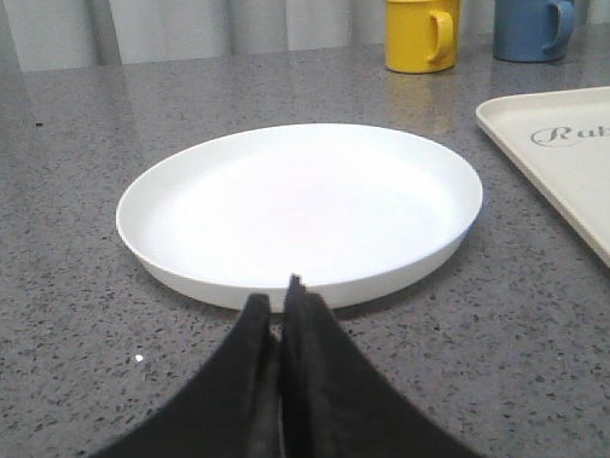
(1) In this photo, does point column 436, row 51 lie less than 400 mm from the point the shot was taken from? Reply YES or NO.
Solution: NO.
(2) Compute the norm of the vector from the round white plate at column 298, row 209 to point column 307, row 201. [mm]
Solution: Just about 11 mm.
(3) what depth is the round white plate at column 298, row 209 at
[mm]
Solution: Approximately 326 mm.
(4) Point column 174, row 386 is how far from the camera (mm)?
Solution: Estimated at 214 mm.
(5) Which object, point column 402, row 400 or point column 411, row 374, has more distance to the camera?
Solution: I'd go with point column 411, row 374.
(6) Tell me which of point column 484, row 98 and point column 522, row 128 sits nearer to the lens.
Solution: Point column 522, row 128.
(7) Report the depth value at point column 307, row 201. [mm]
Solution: I'd say 334 mm.
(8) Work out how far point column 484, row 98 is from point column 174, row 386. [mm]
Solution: It comes to 363 mm.
